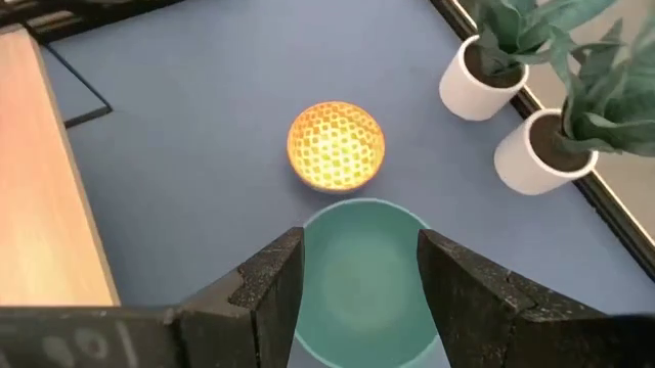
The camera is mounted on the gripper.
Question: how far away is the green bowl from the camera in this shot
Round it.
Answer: around 14 inches

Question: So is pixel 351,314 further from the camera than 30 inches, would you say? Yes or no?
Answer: no

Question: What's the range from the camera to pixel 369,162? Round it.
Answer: around 16 inches

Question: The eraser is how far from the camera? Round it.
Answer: No eraser in view, so I can't say.

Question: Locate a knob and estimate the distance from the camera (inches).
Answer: I don't see a knob.

